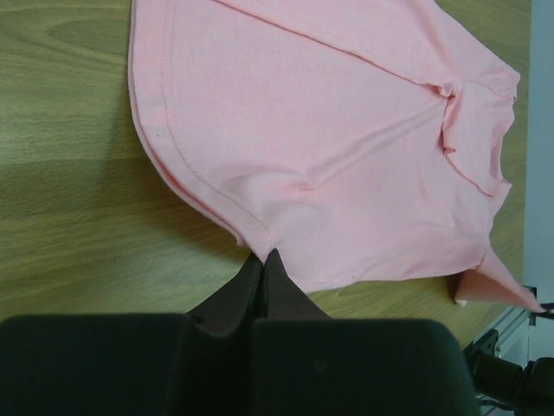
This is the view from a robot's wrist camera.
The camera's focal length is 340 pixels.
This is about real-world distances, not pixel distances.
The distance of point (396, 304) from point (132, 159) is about 33.2 cm.
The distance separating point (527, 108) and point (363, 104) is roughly 52.4 cm.
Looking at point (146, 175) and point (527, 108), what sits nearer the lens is point (146, 175).
